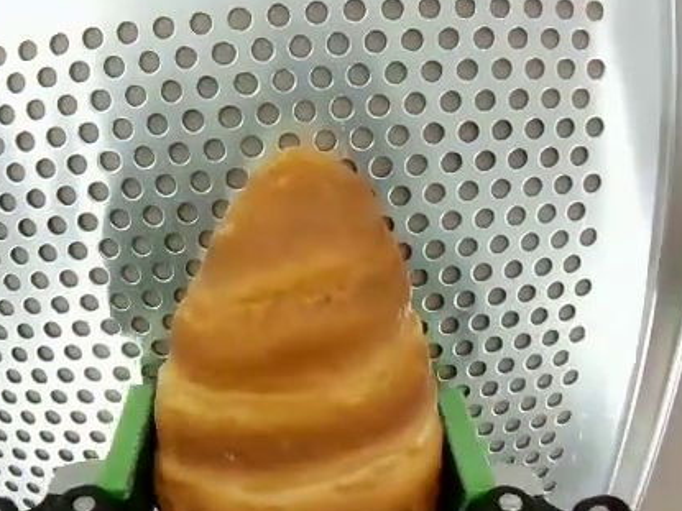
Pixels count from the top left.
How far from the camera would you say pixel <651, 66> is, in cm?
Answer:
12.8 centimetres
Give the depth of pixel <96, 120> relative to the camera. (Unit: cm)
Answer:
12.4 centimetres
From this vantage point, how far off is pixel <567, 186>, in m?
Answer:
0.139 metres
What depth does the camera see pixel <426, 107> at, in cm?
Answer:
12.9 centimetres
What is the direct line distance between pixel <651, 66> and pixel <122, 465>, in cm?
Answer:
14.9 centimetres
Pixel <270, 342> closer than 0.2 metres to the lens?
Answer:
yes
